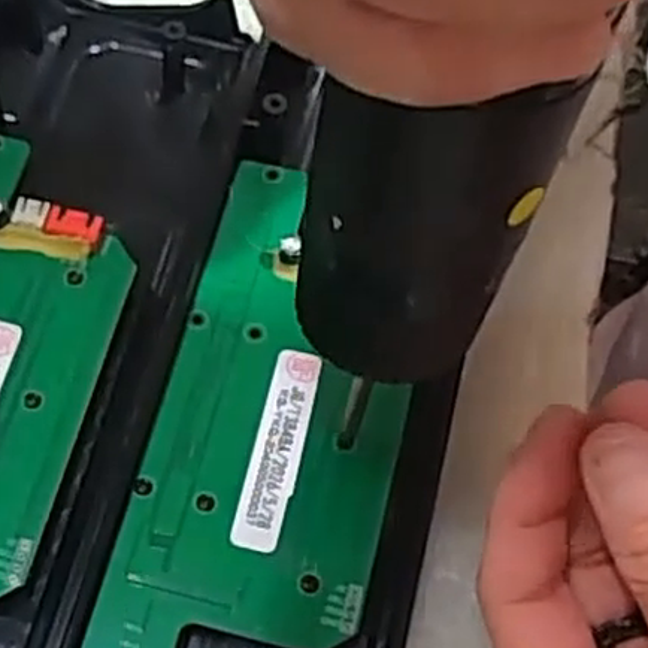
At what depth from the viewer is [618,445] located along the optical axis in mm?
183

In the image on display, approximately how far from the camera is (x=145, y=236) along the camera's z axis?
25.2cm

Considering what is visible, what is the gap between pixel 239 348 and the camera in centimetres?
23.8

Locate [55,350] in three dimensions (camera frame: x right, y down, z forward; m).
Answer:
(-0.062, 0.006, 0.231)

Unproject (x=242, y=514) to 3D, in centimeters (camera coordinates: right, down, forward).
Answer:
(-1.8, 4.1, 21.7)

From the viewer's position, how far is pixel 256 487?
221mm

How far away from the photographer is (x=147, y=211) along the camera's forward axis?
10.15 inches

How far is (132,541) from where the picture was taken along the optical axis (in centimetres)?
21.0

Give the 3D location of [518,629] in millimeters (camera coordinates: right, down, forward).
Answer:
(38, 61, 201)

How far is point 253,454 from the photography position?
225 millimetres

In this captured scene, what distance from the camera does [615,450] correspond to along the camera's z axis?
0.183 meters

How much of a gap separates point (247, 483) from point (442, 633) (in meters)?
0.054

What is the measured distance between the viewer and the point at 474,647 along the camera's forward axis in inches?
8.61

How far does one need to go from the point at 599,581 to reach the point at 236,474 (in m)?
0.079

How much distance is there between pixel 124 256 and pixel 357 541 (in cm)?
8.9
